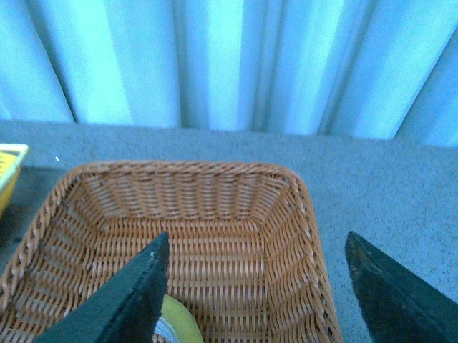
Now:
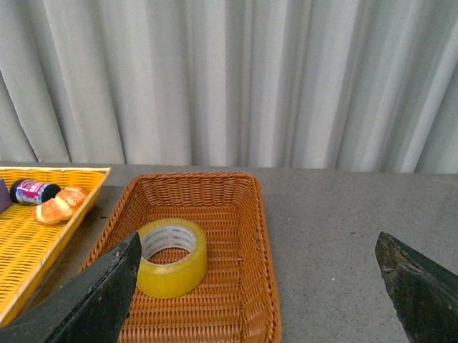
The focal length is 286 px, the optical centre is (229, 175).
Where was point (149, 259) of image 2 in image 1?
out of view
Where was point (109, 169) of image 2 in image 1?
[24, 148]
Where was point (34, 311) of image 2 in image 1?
on the gripper
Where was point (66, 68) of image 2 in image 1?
out of view
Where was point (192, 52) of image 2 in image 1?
out of view
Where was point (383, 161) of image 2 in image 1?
out of view
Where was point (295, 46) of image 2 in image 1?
out of view
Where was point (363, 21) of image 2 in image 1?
out of view
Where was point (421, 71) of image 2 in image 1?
out of view
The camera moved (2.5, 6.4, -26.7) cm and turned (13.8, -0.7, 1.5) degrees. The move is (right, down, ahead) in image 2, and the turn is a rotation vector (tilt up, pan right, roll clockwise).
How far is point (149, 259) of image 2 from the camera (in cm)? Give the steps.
Same point in image 1: out of view, so can't triangulate
Estimated depth ≈ 44.4 cm
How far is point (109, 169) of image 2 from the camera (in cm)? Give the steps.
Same point in image 1: (24, 148)
Lens distortion: small
With the camera's turn undone = (24, 148) rotated by (-13.8, 0.7, -1.5) degrees = (28, 223)
Parallax in x = 28 − 109 = -81 px
Pixels from centre = 28 − 229 = -201 px
Depth = (focal length × move right − pixels from centre × move ahead) ÷ parallax = (286 × 2.5 − (-201) × (-26.7)) ÷ (-81) = (715 − 5366.7) ÷ (-81) = -4651.7 ÷ (-81) = 57.4 cm
